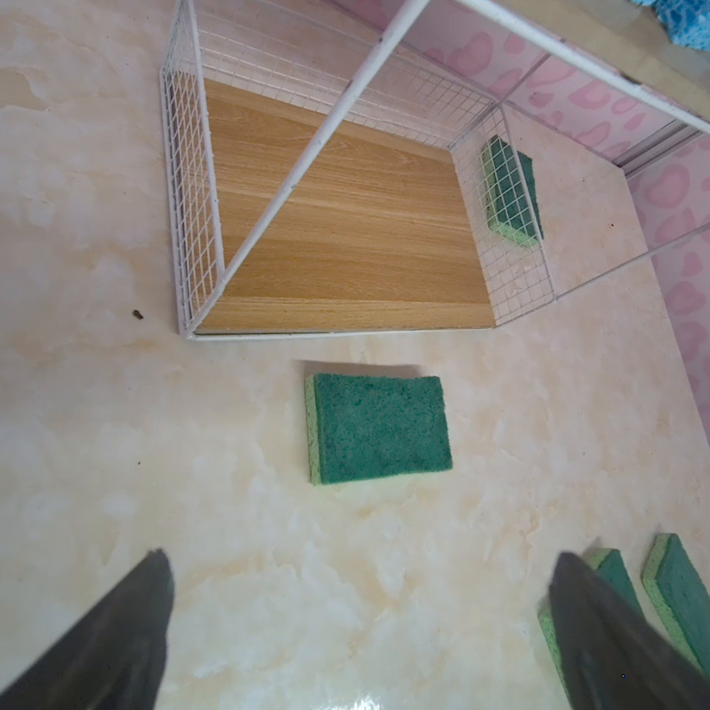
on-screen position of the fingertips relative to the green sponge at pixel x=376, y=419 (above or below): Below.
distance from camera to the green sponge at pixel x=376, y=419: 12.6 inches.
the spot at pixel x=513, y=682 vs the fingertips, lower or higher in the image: Lower.
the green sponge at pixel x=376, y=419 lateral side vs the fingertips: Right.
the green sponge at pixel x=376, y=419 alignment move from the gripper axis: 0.4 inches right, then 4.5 inches down.
